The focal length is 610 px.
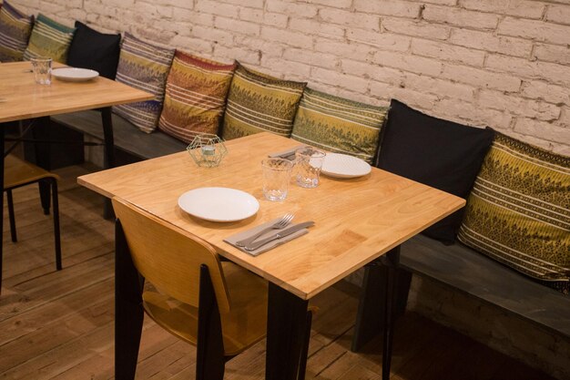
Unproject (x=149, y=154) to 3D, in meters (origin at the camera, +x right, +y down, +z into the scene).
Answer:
(-0.73, -0.19, 3.29)

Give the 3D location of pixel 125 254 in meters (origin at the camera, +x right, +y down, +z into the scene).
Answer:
(-0.48, 0.19, 1.83)

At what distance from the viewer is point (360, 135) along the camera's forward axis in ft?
9.51

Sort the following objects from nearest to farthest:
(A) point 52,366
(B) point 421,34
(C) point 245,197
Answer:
(C) point 245,197
(A) point 52,366
(B) point 421,34

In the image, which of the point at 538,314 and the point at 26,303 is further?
the point at 26,303

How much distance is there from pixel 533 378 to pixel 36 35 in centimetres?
368

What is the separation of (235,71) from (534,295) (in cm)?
198

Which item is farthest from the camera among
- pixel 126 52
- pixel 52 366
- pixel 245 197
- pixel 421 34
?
pixel 126 52

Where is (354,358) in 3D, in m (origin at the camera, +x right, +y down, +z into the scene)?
(0.29, 0.71, 2.58)

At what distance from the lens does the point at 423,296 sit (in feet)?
9.66

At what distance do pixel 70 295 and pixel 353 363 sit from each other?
130 cm

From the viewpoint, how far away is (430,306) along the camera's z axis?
293 centimetres

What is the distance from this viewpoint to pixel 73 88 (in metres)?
2.97

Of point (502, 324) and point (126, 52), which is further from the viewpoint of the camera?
point (126, 52)

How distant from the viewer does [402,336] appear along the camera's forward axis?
109 inches

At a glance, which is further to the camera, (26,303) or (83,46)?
(83,46)

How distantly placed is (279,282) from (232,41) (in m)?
2.37

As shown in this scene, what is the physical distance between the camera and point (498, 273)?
2.43m

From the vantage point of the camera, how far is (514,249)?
2.43m

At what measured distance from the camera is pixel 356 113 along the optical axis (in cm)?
295

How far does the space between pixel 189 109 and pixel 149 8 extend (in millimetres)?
933

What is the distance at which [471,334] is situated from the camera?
282cm

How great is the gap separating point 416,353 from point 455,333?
298 millimetres
